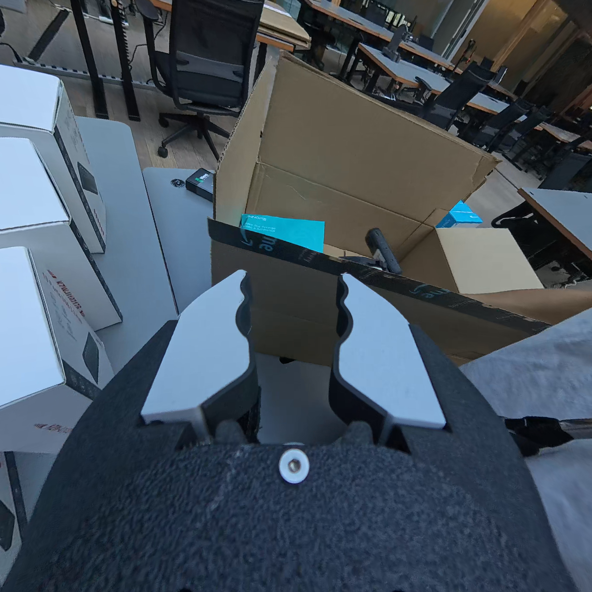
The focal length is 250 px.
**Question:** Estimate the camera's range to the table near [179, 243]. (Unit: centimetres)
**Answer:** 55.1 cm

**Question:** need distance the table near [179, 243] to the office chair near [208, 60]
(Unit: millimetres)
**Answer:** 1592 mm

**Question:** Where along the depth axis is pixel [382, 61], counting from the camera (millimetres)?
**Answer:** 2501 mm

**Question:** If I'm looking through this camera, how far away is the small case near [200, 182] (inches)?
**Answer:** 25.2 in

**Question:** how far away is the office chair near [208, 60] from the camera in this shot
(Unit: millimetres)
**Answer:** 1469 mm

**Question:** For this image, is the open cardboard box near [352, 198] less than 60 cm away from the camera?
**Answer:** yes

